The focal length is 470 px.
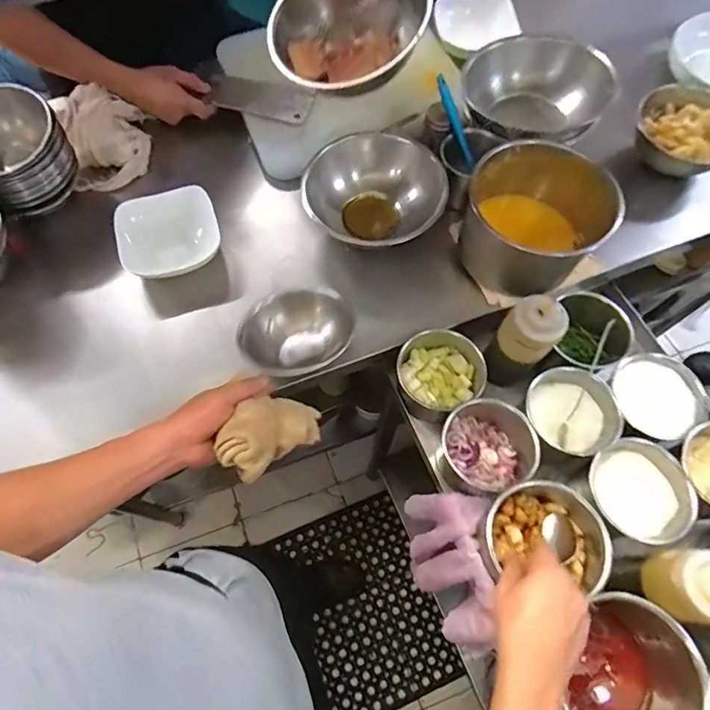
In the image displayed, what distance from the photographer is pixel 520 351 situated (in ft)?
2.076

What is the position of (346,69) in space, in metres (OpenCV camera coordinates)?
(-0.013, -0.400, 0.679)

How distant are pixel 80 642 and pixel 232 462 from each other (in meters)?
0.267

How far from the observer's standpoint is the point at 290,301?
665mm

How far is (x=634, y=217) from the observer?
787 millimetres

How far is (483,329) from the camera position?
0.717 meters

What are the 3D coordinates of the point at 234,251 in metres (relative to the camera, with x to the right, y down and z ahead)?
(-0.204, -0.173, 0.791)

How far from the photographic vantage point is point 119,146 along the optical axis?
768 mm

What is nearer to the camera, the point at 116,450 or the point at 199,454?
the point at 116,450

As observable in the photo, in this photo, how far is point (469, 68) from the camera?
794 millimetres

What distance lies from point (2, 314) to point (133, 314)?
0.652 feet

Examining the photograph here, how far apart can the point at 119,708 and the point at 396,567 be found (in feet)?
3.799

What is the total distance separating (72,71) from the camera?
0.767 meters

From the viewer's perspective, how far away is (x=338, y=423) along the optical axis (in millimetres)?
1183

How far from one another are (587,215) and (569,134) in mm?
136

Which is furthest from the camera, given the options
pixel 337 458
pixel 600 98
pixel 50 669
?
pixel 337 458

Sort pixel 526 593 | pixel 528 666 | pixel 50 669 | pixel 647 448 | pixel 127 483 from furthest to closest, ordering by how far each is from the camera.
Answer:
pixel 647 448
pixel 127 483
pixel 526 593
pixel 528 666
pixel 50 669

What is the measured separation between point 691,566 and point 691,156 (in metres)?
0.596

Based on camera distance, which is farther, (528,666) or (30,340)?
(30,340)

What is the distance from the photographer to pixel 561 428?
2.204ft

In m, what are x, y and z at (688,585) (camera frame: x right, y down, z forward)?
(0.333, 0.231, 0.484)

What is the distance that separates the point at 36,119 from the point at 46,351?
33.9cm

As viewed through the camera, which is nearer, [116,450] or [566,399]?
[116,450]
